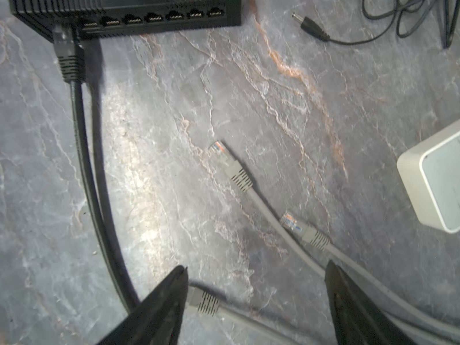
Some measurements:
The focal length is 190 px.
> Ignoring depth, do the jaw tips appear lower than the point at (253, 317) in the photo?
no
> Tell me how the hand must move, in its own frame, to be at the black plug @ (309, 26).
right: 0.047 m, up: 0.112 m, forward: 0.131 m
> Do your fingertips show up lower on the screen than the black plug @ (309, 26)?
yes
